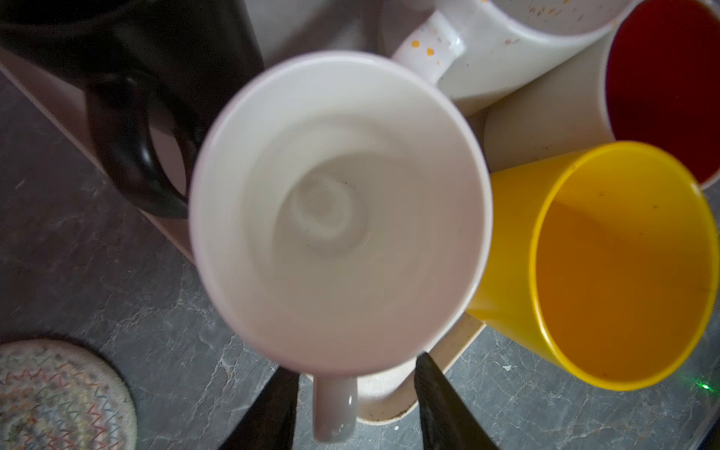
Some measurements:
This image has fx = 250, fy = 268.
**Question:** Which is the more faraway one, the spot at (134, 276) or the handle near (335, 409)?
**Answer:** spot at (134, 276)

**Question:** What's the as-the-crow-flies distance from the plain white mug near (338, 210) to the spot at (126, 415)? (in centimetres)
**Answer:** 17

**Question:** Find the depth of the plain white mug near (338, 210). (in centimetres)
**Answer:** 17

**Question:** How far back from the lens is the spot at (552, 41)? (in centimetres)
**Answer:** 9

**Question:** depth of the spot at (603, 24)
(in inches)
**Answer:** 4

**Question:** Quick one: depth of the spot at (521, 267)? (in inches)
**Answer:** 3

